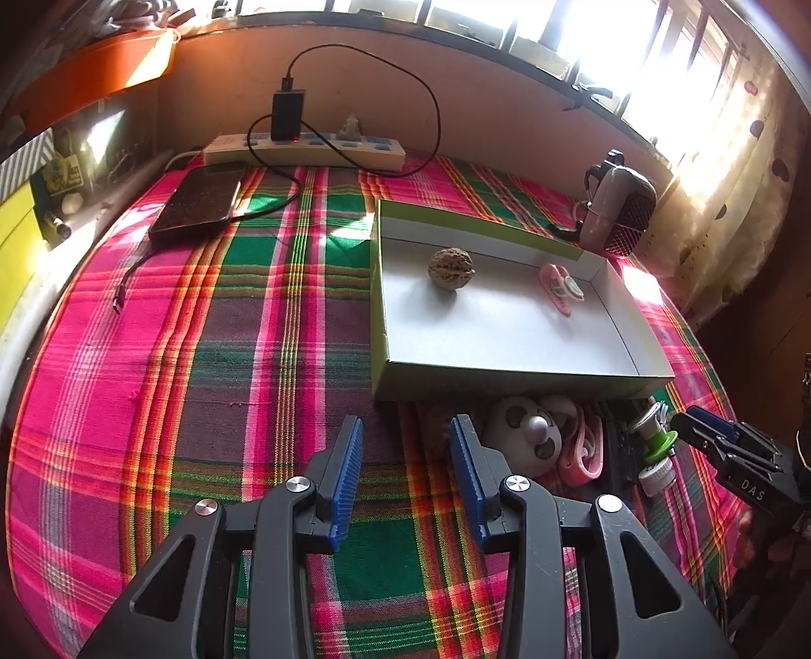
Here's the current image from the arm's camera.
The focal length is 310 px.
If pixel size alone were used to judge real size, would that method overestimate or underestimate the walnut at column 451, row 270 relative to the pink clip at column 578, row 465?
underestimate

Which side of the walnut, left or right in the camera view, faces away from the pink clip?
left

If y grows downward from the top of the photo, does the pink clip have a smaller y than the walnut?
no

Sweeping a ruler's edge bottom-to-top across the picture, which object does it meet first, the pink clip or the walnut?
the pink clip

If the aim is to nudge the walnut so it ends up nearer the pink clip, should the gripper contact the walnut on its right or left side from the camera's perspective?
left

